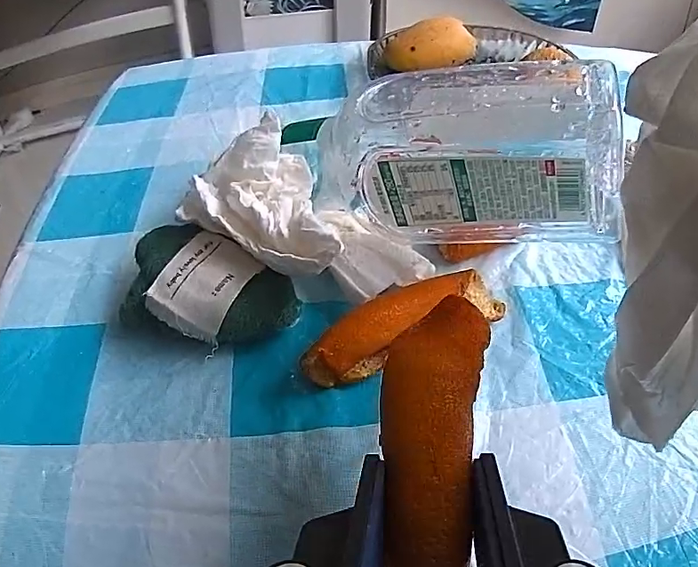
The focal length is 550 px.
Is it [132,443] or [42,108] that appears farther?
[42,108]

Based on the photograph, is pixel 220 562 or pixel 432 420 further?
pixel 220 562

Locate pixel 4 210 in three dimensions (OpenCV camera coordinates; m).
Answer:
(-0.780, -0.180, 1.051)

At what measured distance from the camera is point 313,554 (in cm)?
8.8

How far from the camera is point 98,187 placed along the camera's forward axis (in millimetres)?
275

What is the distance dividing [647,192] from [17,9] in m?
1.58

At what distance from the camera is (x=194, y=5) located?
112.1 centimetres

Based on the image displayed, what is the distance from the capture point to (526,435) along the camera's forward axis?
0.17 m

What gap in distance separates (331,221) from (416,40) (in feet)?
0.67

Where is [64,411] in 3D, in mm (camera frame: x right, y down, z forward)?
(-105, 43, 178)

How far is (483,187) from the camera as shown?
0.583ft

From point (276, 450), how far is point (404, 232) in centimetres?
9.2

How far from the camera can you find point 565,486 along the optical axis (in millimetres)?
151

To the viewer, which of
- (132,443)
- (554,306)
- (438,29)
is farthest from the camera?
(438,29)

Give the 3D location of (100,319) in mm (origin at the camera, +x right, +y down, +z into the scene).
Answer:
(-103, 13, 209)

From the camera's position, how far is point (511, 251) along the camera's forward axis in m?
0.23

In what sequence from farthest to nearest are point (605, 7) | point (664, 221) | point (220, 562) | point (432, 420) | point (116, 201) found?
point (605, 7) → point (116, 201) → point (220, 562) → point (432, 420) → point (664, 221)

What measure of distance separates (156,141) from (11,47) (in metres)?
1.19

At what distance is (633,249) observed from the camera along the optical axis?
100 millimetres

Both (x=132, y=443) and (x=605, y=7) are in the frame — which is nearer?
(x=132, y=443)

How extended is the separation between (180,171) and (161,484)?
176 millimetres

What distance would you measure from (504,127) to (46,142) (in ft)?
4.61

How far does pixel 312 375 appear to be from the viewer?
0.18 m
